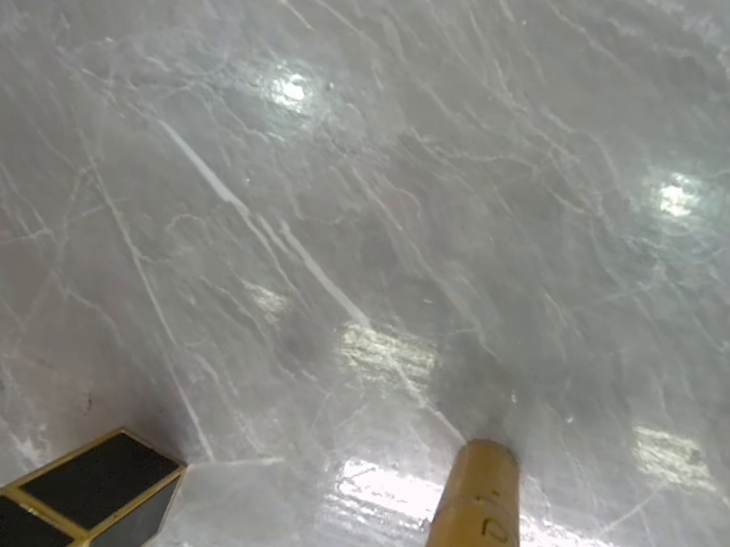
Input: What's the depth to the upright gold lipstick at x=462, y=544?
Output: Close to 9.9 cm.
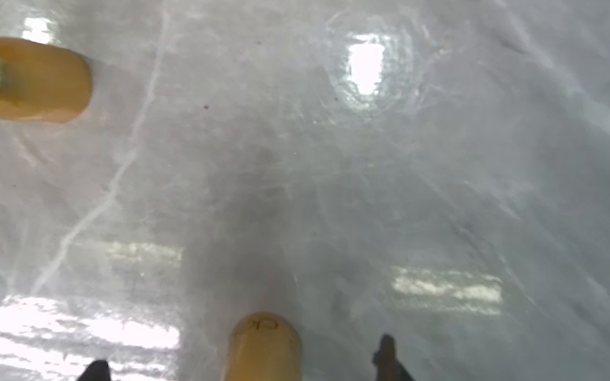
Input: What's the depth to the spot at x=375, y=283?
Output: Close to 13.5 cm.
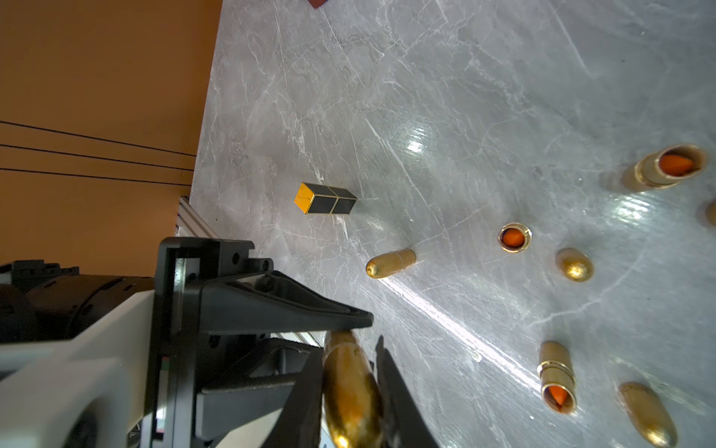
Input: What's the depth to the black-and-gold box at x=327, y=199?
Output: Close to 26.4 cm.
